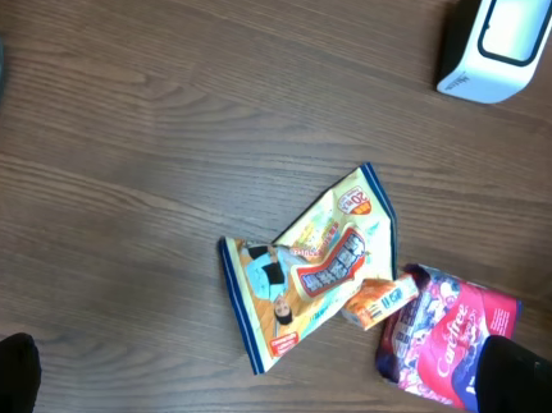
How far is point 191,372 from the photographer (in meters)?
0.437

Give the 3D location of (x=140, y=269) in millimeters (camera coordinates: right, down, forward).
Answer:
(-144, 66, 431)

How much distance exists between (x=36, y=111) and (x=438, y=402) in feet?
1.831

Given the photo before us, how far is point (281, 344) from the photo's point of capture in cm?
38.9

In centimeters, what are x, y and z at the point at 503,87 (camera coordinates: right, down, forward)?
(25.8, -13.5, 48.6)

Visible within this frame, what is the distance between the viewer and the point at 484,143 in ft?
1.747

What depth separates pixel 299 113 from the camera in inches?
18.90

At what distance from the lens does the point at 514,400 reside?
0.256 ft

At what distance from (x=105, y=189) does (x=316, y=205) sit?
22.8 cm

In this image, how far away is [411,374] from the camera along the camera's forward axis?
442 millimetres

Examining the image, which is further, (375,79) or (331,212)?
(375,79)

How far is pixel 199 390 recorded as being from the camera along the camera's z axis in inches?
17.26

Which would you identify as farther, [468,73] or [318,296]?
[468,73]

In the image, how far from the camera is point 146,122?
0.441 m

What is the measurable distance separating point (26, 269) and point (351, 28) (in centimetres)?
45.0

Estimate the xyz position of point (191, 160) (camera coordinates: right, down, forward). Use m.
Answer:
(-0.093, -0.050, 0.450)

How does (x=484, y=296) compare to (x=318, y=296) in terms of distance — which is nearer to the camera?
(x=318, y=296)

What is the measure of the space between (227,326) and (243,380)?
62mm

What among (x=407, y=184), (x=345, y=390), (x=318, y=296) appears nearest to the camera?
(x=318, y=296)

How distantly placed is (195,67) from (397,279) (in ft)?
1.039

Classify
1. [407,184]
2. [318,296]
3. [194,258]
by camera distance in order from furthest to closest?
[407,184] → [194,258] → [318,296]

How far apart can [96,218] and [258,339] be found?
207mm

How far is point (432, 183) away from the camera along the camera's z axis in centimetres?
51.3
